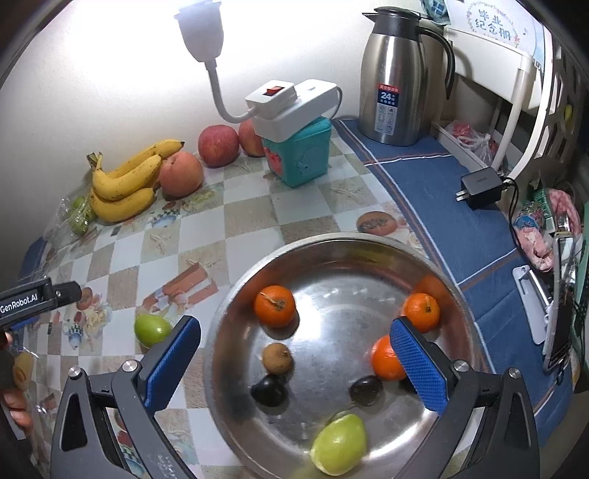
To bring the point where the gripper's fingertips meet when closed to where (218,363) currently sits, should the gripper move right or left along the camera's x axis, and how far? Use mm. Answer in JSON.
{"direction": "left", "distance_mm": 63}

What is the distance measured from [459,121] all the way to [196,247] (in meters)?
0.62

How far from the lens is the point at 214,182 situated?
13.22 inches

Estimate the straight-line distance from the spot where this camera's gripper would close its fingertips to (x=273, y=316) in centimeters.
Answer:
5.7

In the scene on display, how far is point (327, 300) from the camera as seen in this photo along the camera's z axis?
0.699ft

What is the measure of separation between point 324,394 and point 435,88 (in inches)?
24.29

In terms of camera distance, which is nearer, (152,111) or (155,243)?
(155,243)

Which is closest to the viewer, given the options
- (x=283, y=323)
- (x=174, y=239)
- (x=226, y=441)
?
(x=226, y=441)

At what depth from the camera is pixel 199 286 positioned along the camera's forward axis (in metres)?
0.23

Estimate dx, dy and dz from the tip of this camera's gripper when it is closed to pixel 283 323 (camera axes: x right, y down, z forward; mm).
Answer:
(-10, 23, 56)

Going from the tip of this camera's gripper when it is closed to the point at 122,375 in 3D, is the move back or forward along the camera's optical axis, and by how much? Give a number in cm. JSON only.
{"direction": "back", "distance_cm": 7.5}

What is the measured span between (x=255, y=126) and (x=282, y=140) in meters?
0.04

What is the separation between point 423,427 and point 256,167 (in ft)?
1.31

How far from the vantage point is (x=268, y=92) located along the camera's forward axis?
189mm

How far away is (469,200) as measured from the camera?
0.25 metres

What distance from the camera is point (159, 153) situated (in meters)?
0.31

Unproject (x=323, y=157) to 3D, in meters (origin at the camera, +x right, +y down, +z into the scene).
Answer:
(0.040, -0.131, 0.288)

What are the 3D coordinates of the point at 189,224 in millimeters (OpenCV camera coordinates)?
(-143, -39, 286)

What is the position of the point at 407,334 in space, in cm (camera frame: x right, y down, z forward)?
(5.1, 3.6, 8.8)

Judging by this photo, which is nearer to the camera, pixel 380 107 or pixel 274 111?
pixel 274 111

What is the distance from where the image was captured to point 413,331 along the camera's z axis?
0.287 ft

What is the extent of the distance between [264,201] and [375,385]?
9.86 inches

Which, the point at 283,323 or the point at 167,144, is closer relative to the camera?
the point at 283,323

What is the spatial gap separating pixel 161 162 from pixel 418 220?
1.317 ft

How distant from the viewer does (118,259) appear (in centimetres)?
26.6

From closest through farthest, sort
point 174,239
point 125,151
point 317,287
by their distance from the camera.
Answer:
1. point 317,287
2. point 174,239
3. point 125,151

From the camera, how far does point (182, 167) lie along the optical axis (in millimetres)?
287
